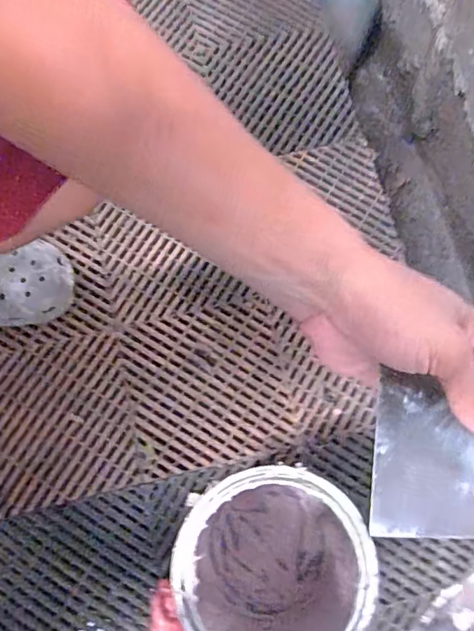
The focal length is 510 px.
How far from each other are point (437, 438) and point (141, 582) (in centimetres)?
45.3

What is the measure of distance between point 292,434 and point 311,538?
0.12 metres

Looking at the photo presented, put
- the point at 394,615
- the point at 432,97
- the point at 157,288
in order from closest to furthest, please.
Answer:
the point at 394,615
the point at 157,288
the point at 432,97

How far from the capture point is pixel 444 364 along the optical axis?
0.26m

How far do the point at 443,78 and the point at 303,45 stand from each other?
0.25 meters

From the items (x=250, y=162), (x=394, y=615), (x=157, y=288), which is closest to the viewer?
(x=250, y=162)

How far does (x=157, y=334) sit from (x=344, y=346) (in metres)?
0.42

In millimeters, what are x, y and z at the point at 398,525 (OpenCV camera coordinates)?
(80, 105, 246)

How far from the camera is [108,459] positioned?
0.62 m

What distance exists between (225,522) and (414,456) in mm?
397

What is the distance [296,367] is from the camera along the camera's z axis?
650mm

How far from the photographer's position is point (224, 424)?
2.077 feet

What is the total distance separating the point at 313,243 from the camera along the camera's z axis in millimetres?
265

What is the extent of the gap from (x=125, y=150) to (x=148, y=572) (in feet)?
1.68

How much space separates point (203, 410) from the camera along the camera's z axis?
63.7 cm

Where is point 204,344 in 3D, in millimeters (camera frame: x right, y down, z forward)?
(-42, 38, 662)

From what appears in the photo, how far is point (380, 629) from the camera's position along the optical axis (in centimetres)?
57.2

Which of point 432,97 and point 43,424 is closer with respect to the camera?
point 43,424

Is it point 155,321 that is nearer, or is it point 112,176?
point 112,176

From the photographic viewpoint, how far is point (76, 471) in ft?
2.03

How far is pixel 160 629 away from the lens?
21.29 inches

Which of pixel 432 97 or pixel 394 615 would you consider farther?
pixel 432 97

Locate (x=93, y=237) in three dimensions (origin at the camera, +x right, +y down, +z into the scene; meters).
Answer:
(-0.195, -0.105, 0.703)
